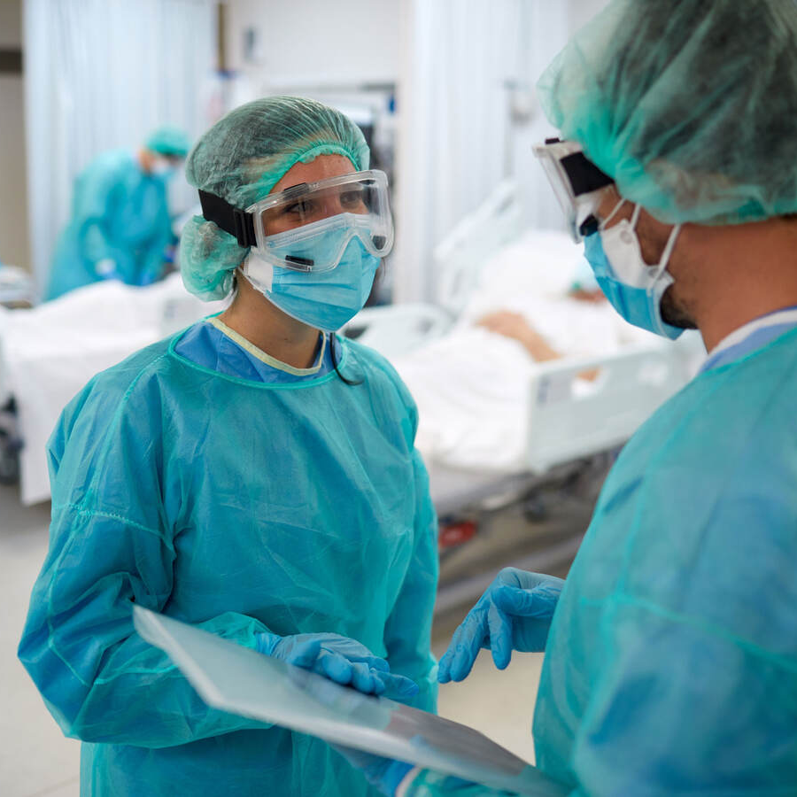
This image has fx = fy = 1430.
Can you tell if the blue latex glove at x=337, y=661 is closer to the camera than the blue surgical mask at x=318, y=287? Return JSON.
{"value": true}
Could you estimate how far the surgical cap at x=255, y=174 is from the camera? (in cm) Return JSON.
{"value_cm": 151}
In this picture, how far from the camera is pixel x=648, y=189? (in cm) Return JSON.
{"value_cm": 114}
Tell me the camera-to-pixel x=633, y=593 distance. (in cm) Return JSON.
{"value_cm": 107}
